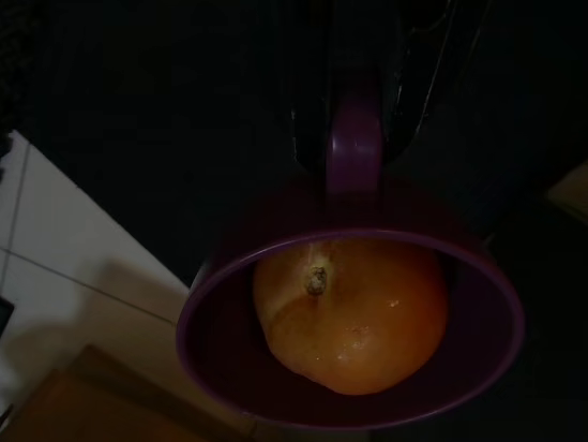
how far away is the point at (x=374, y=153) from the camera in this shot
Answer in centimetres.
7.6 cm
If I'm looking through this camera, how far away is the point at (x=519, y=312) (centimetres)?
10.2 cm
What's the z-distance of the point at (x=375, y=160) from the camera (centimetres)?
7.7 cm
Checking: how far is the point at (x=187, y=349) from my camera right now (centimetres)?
11.6 cm
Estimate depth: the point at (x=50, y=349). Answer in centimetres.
81.5 cm
